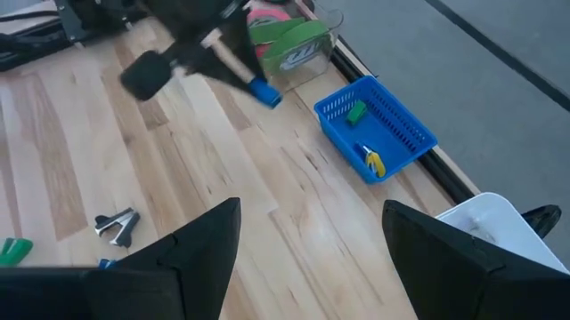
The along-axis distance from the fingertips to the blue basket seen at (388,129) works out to 36.6 centimetres.
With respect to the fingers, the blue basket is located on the right.
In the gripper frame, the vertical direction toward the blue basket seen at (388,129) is down.
